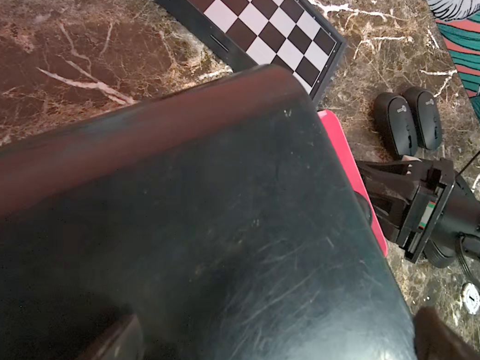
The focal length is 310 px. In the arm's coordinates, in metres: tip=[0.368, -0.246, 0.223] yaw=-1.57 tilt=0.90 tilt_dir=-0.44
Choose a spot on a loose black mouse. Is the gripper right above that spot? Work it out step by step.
Loose black mouse: pixel (398, 120)
Spot straight below the gripper: (246, 317)
Error right in the image ≈ 0.284 m
Error up in the image ≈ 0.193 m
Image right, in the arm's axes = (cos(yaw), sin(yaw)) = (cos(-1.57), sin(-1.57)) = (0.001, -1.000)
Image up, in the arm's axes = (-sin(yaw), cos(yaw)) = (1.000, 0.001)
Move = error right × image right + error up × image up = 0.284 × (0.001, -1.000) + 0.193 × (1.000, 0.001) = (0.193, -0.284) m
New position = tip + move = (0.368, -0.246) + (0.193, -0.284) = (0.561, -0.530) m
Length of the move = √(0.193² + (-0.284)²) = 0.343 m
Lined up (within 0.02 m)? 0.343 ≥ 0.02, so no
